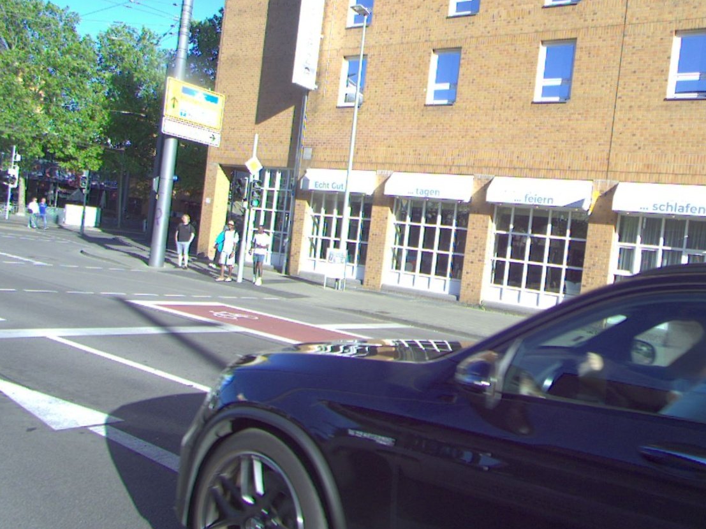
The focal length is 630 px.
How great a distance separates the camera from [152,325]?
10315 mm

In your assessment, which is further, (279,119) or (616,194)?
(279,119)

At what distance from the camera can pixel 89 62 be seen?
217ft

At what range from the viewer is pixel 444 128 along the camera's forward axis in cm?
1996

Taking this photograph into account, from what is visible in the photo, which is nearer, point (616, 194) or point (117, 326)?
point (117, 326)

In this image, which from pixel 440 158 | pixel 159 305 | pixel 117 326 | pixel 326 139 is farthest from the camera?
pixel 326 139

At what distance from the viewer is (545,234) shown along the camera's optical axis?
63.4 ft

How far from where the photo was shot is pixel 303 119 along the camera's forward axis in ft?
78.5

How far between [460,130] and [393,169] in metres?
2.76

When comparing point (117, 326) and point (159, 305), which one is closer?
point (117, 326)

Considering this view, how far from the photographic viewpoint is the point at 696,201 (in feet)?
47.9

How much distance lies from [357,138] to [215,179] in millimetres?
7665

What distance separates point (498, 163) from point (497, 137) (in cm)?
78

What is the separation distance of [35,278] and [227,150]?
12.6 meters

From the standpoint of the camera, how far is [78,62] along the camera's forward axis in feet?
215

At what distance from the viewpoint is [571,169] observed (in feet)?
56.1

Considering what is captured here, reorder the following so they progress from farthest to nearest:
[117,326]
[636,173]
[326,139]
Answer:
[326,139]
[636,173]
[117,326]

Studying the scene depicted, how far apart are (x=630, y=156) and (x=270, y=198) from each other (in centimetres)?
1712

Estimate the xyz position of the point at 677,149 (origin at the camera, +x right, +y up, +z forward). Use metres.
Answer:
(8.40, 2.90, 15.26)

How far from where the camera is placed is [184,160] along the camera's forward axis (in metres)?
40.5

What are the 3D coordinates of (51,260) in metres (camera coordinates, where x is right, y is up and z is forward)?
(-8.92, 0.10, 20.77)

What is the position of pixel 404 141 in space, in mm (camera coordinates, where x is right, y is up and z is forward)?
(1755, 3963, 20993)

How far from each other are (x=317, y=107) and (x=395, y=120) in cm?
367
